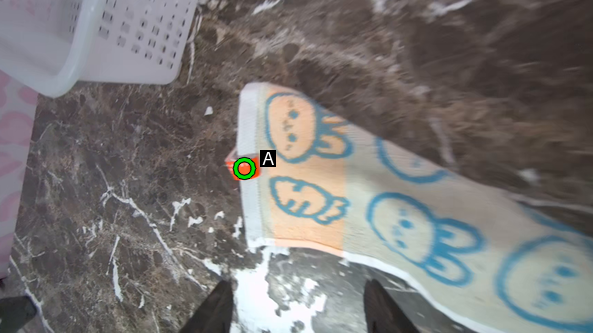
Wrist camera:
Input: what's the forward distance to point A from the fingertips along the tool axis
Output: about 94 mm
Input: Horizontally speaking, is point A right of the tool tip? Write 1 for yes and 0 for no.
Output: 0
